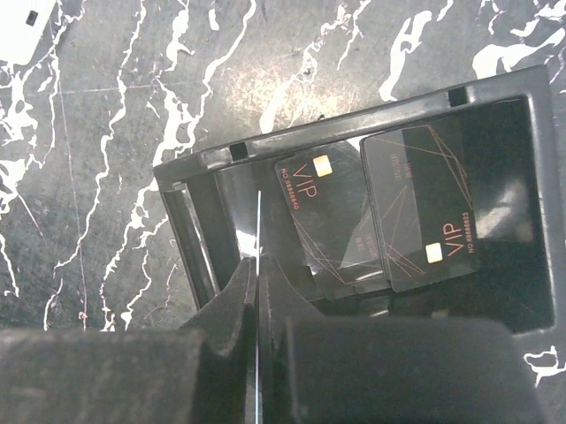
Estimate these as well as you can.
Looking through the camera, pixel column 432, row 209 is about 226 millimeters away.
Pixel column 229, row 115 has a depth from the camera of 232 millimeters.
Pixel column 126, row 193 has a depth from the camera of 243 millimeters.
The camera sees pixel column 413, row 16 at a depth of 220 millimeters.
